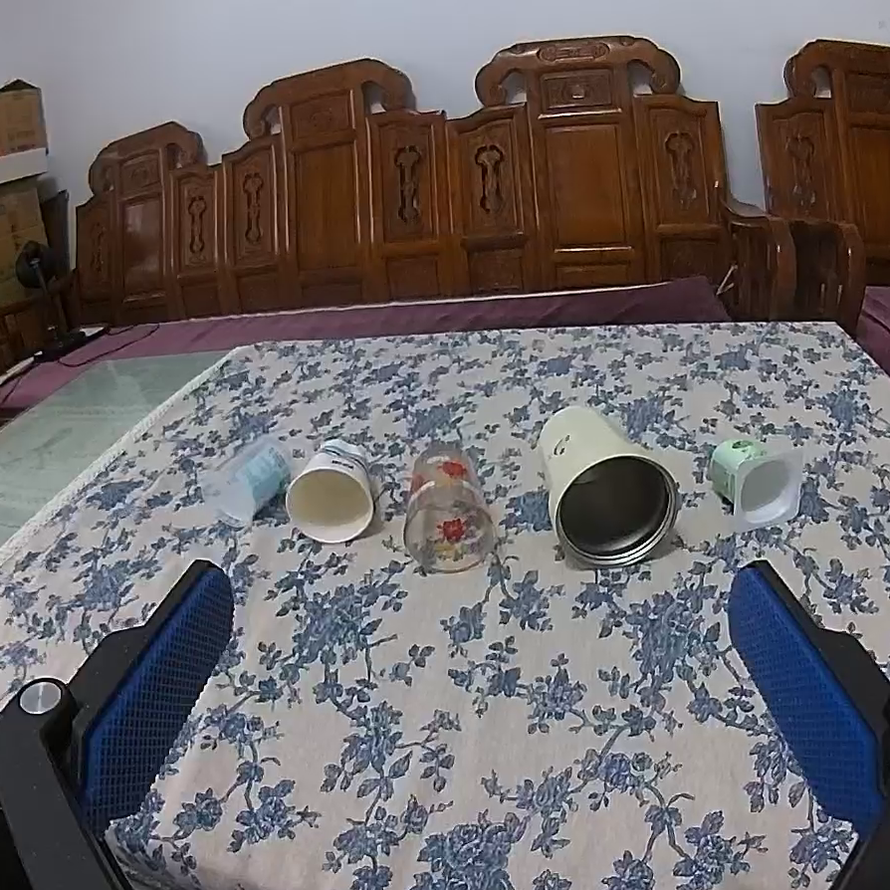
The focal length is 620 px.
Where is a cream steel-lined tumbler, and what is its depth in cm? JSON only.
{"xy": [608, 490], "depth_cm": 45.9}
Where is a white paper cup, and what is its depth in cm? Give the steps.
Location: (332, 492)
Endpoints: (305, 465), (367, 527)
Size in pixels = sqrt((367 - 305)^2 + (527 - 465)^2) = 88 px
Actual size ≈ 7.3 cm
Distance = focal length * actual size / size in pixels = 620 * 7.3 / 88 = 51.4 cm
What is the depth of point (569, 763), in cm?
28.9
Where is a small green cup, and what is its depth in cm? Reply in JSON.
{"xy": [757, 482], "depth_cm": 43.4}
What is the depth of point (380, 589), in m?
0.439
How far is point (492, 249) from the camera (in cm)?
152.2
